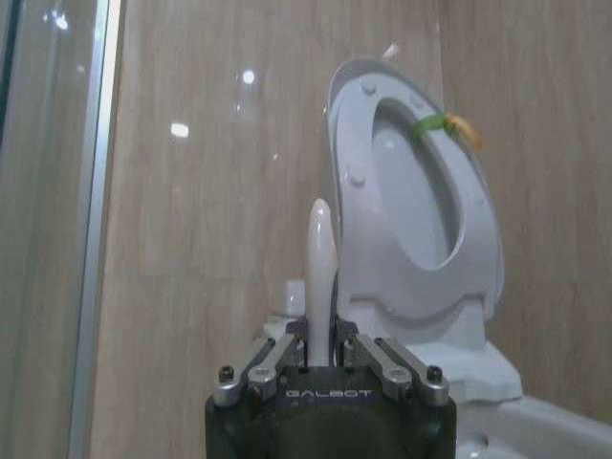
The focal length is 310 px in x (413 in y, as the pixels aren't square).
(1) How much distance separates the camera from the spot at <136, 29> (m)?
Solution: Estimated at 0.733 m.
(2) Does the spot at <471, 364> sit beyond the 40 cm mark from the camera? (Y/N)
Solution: Y
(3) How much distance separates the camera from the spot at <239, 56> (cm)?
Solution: 84.3 cm, roughly.
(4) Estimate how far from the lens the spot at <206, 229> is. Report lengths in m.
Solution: Close to 0.739 m.
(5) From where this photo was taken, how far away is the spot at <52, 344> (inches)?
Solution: Roughly 21.6 in from the viewpoint.
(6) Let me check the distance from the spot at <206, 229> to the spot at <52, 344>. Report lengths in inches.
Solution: Just about 12.9 in.
